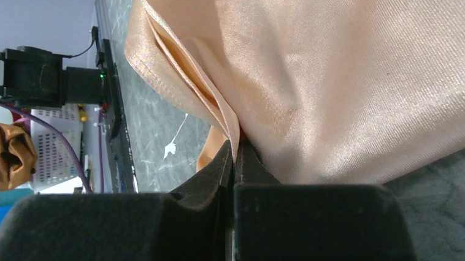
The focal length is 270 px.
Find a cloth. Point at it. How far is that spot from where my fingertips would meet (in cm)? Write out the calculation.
Where the fingertips would meet: at (239, 146), depth ~ 14.9 cm
Cloth: at (10, 155), depth ~ 61.7 cm
Ahead = object depth - fingertip depth = 61.7 - 14.9 = 46.8 cm
Right of the fingertips ~ -55.4 cm
Down from the fingertips ~ 8.1 cm
Distance = sqrt(ahead**2 + right**2 + down**2) = sqrt(46.8**2 + (-55.4)**2 + 8.1**2) = 73.0 cm
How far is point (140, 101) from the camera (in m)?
0.334
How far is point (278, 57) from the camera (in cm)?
13.3
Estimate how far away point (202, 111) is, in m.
0.145
